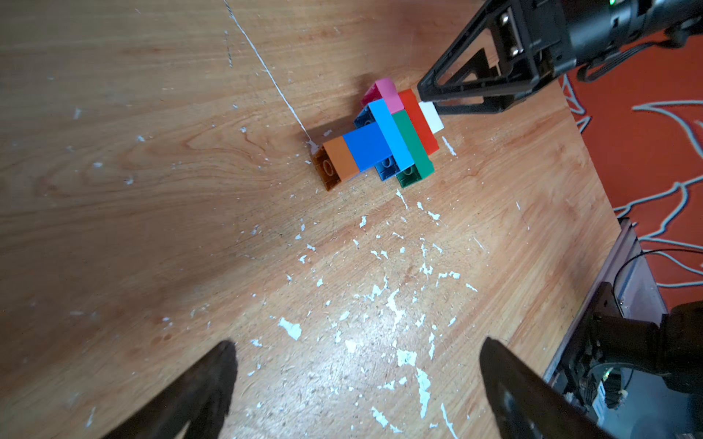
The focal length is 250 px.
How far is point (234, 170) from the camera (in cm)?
18.8
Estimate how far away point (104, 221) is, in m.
0.149
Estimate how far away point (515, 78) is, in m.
0.190
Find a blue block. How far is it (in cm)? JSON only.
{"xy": [367, 145], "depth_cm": 20.6}
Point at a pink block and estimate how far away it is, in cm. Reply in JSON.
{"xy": [384, 90], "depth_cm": 22.6}
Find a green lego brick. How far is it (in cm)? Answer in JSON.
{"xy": [421, 169], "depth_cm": 22.8}
